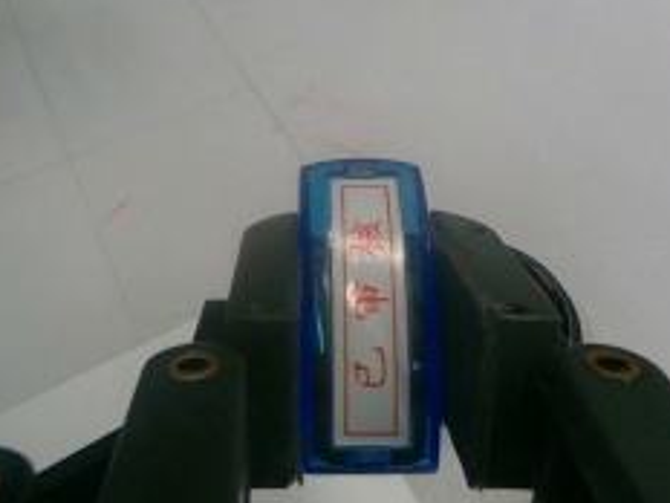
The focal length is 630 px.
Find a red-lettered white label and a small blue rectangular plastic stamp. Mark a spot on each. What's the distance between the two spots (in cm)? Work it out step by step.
Red-lettered white label: at (365, 221), depth ≈ 9.6 cm
Small blue rectangular plastic stamp: at (371, 354), depth ≈ 8.9 cm
Offset across the image ≈ 1.9 cm
Depth offset = 9.6 − 8.9 = 0.7 cm
Straight-line distance = √(offset across the image² + depth offset²) = √(1.9² + 0.7²) = 2.0 cm
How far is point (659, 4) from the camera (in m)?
0.322
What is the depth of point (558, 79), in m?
0.295
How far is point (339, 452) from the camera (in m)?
0.088
